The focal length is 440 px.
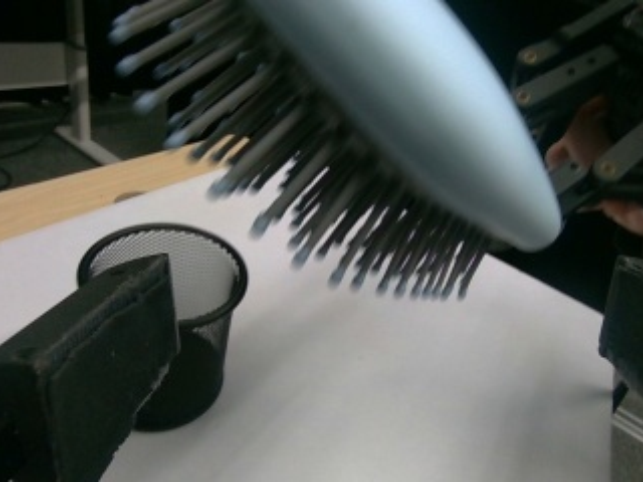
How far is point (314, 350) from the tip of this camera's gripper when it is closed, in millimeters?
266

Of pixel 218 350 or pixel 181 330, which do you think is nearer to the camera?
pixel 181 330

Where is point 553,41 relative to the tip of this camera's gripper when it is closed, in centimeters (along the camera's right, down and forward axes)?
(7.9, -9.1, 6.1)

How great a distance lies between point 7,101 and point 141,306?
7.379 feet

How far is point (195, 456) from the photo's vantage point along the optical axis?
0.273 metres

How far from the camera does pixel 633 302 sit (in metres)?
0.077

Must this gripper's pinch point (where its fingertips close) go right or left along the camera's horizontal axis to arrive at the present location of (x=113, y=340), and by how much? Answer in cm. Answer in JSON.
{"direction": "left", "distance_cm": 4.9}

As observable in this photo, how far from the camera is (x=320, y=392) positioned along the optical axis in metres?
0.332

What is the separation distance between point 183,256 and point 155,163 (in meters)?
0.318

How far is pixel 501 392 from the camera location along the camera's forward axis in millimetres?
373

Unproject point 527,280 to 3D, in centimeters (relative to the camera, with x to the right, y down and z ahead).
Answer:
(25.8, 4.9, 52.8)

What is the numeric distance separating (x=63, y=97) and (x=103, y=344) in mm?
2320

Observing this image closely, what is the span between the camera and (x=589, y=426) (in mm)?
363

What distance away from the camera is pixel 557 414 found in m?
0.366

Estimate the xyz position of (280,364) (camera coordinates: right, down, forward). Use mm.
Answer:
(-32, 97, 345)

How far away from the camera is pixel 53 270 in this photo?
36.5 cm

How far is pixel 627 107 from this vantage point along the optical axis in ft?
0.575

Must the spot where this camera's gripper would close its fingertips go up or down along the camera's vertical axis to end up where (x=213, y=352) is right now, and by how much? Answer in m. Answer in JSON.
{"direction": "down", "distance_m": 0.059}

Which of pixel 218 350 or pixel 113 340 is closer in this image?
pixel 113 340

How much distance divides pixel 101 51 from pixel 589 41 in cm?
208.6

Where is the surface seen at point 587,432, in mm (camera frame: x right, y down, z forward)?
(229, 165, 357)

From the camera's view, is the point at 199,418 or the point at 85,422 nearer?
the point at 85,422

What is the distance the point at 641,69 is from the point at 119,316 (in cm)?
19.8

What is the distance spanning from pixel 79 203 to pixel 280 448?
0.339m

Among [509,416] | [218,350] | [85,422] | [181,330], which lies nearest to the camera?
[85,422]

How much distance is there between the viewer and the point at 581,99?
17.8 cm

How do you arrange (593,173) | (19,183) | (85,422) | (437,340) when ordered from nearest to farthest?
(85,422) → (593,173) → (437,340) → (19,183)
